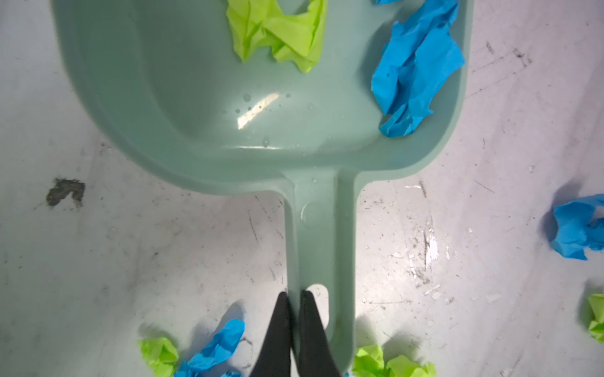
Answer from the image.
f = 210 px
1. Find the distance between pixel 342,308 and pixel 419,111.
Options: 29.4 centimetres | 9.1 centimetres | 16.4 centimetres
9.1 centimetres
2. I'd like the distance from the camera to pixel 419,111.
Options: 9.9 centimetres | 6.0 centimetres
9.9 centimetres
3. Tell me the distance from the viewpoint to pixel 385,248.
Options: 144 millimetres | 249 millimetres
144 millimetres
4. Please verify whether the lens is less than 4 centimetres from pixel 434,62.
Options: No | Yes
No
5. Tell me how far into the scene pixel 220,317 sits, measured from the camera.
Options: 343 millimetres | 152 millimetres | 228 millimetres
152 millimetres
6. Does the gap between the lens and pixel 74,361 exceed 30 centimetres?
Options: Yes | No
No
